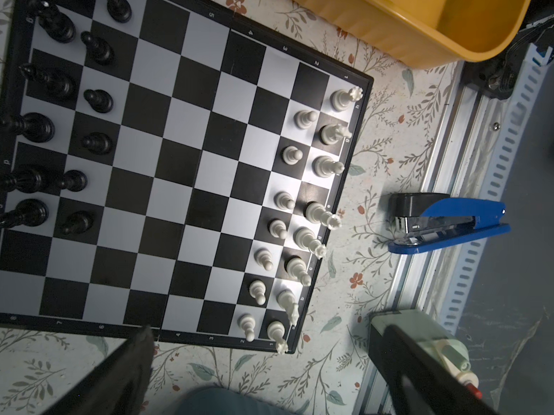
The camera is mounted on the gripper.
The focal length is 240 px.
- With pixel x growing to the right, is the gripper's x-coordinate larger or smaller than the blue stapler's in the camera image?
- smaller
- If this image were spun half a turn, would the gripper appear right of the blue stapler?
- yes
